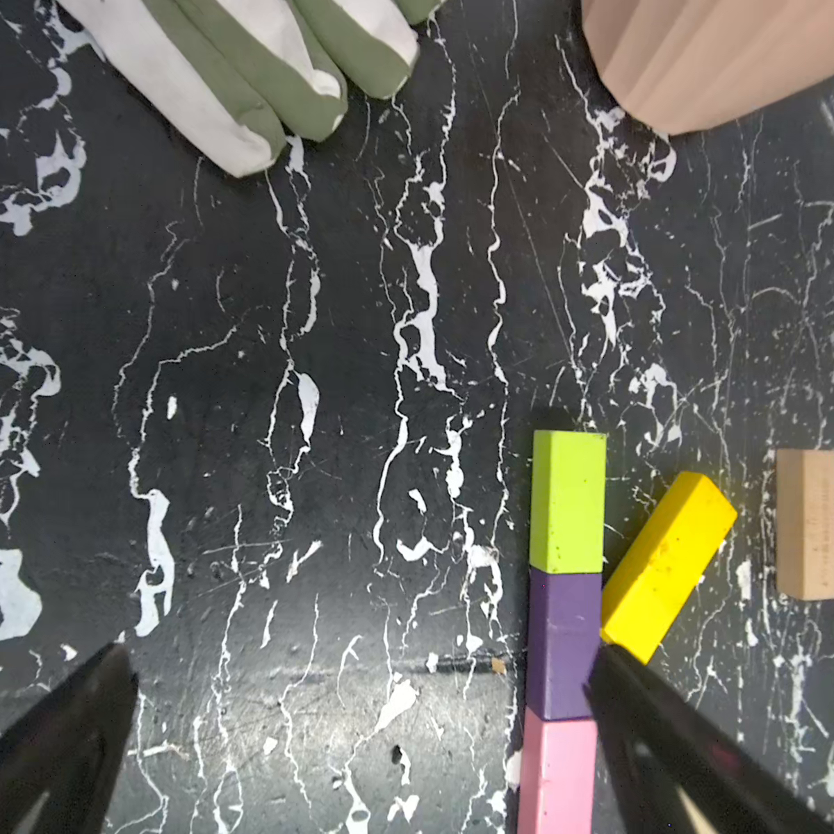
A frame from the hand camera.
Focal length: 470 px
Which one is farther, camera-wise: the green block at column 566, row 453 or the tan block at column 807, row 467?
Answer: tan block
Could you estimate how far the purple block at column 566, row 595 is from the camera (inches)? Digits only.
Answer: 8.3
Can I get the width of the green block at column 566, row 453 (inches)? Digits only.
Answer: 1.3
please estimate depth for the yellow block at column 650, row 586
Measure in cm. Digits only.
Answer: 22.3
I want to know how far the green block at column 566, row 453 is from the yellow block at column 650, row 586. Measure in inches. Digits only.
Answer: 3.0
